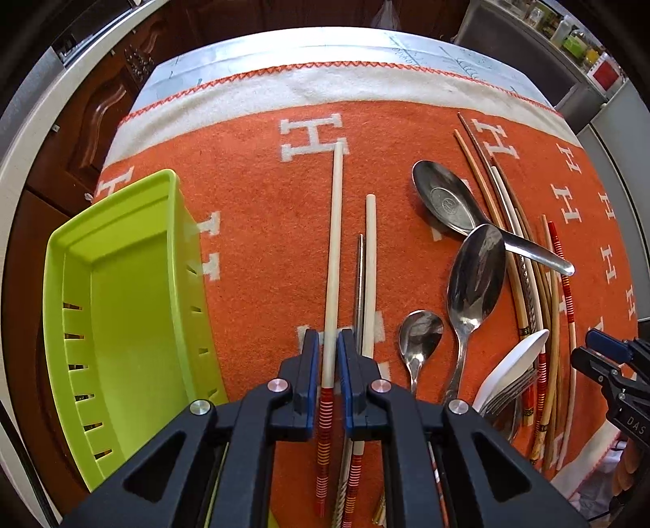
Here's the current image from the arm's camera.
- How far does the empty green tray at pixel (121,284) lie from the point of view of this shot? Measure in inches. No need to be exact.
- 5 in
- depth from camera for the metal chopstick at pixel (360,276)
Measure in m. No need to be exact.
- 0.12 m
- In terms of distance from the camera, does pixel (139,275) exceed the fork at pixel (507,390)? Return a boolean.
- true
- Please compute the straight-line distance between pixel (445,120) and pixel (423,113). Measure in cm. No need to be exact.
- 2 cm
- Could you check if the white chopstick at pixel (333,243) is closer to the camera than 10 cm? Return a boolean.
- false
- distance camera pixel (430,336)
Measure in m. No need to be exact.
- 0.11 m
